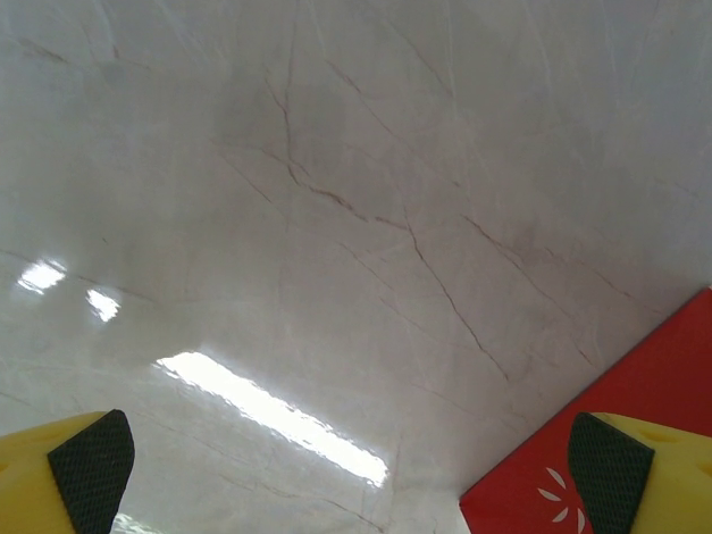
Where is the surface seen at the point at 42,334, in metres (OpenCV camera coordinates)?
(-0.082, 0.018, 0.114)

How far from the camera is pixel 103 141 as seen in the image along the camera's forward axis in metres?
0.10

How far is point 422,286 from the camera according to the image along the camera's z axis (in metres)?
0.13

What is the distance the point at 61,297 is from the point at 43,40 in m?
0.06

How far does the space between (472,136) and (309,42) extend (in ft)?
0.16

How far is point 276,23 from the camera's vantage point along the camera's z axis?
103 mm

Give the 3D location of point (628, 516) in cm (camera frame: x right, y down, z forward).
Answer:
(4.7, 4.3, 7.7)

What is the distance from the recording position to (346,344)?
12.9 cm

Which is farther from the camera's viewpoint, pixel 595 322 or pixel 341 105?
pixel 595 322

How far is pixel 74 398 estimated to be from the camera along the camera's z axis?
0.12 m

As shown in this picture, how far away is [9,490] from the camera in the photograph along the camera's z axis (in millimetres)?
62

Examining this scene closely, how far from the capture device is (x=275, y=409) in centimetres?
13.0

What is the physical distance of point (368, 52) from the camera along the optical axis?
10.8 centimetres

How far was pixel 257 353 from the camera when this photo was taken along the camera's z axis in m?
0.12

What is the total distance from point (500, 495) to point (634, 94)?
0.13 m

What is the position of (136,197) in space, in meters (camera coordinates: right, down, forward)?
(-0.054, -0.017, 0.109)

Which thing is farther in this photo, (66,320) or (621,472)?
(66,320)

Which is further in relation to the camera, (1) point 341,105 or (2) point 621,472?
(1) point 341,105

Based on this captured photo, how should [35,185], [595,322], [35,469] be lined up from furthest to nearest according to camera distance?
[595,322] > [35,185] > [35,469]

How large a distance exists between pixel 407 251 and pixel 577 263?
53mm

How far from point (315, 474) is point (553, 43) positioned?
0.14 m

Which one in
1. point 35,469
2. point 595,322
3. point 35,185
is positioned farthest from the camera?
point 595,322
